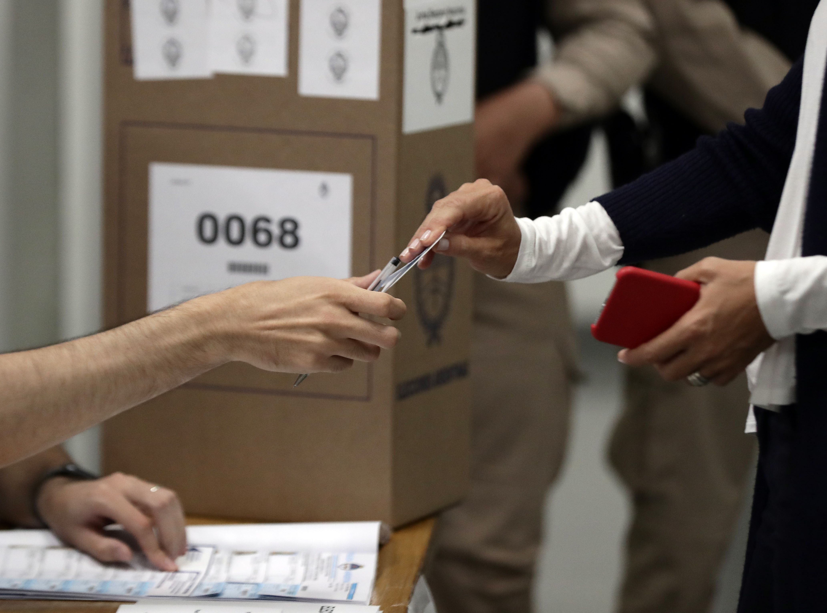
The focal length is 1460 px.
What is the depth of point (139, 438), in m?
1.612
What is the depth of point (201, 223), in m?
1.564
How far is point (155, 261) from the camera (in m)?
1.583
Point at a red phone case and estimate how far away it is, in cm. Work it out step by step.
Pixel: (642, 306)
Edges: (591, 332), (693, 281)
Span in pixels = √((693 − 591)² + (332 − 281)²) = 114 px
Real span ≈ 10.6 cm
Depth = focal length × real span / span in pixels = 1460 × 10.6 / 114 = 135.8 cm
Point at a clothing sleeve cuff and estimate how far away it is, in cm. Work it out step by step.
Pixel: (772, 298)
Edges: (766, 260), (780, 339)
Span in pixels = √((780 − 766)² + (339 − 260)²) = 80 px
Real span ≈ 7.3 cm
Depth = focal length × real span / span in pixels = 1460 × 7.3 / 80 = 133.2 cm
